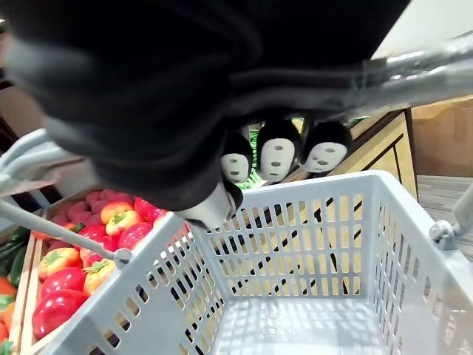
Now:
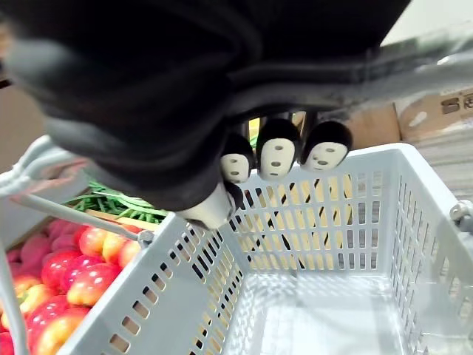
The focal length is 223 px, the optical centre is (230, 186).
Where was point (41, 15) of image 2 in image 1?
on the gripper
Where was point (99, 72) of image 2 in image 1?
on the gripper
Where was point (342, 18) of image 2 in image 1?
on the gripper
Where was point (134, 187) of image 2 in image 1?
on the gripper
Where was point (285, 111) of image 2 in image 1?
on the gripper
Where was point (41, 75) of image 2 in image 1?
on the gripper
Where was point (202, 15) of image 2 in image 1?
on the gripper
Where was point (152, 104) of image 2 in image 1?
on the gripper
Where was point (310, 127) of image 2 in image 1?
on the gripper
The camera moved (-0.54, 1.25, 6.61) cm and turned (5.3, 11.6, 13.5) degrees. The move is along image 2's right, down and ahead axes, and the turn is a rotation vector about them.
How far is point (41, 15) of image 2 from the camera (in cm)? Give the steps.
Match in image 1: it moves with the camera, so can't triangulate
Estimated depth ≈ 3.7 cm
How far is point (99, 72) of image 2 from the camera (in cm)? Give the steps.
Match in image 1: it moves with the camera, so can't triangulate
Estimated depth ≈ 4.3 cm
